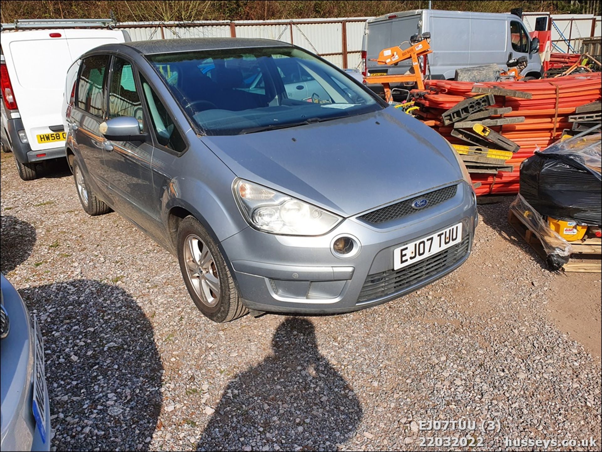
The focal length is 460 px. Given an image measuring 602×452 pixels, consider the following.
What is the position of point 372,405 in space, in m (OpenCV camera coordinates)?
(0.35, 0.89, 2.28)

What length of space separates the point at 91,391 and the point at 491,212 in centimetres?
385

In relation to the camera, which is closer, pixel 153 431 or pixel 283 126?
pixel 153 431

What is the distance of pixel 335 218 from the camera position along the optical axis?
2373 mm

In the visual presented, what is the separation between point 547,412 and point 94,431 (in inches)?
84.6

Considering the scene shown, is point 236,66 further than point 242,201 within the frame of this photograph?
Yes

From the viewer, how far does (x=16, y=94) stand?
5957mm

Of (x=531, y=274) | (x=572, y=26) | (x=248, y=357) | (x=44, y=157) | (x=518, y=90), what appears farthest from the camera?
(x=572, y=26)

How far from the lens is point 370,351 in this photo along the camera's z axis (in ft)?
8.70

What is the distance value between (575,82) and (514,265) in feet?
9.08

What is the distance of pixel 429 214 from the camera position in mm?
2557

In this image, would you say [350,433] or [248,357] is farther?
[248,357]

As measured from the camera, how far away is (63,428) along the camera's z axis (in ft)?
7.39

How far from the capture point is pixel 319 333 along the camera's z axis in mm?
2836

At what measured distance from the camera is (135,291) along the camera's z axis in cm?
346

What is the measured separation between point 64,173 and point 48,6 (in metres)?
11.0

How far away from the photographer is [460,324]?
2.83 m

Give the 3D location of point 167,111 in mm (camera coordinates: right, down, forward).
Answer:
(-853, -735, 2953)

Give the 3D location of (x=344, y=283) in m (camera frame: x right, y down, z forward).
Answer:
(0.23, 0.30, 2.42)

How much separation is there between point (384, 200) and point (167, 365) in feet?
5.06

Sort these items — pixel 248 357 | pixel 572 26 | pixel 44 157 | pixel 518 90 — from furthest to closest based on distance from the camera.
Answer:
pixel 572 26 > pixel 44 157 > pixel 518 90 > pixel 248 357

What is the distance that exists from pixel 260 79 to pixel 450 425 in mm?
2606

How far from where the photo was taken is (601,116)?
4871mm
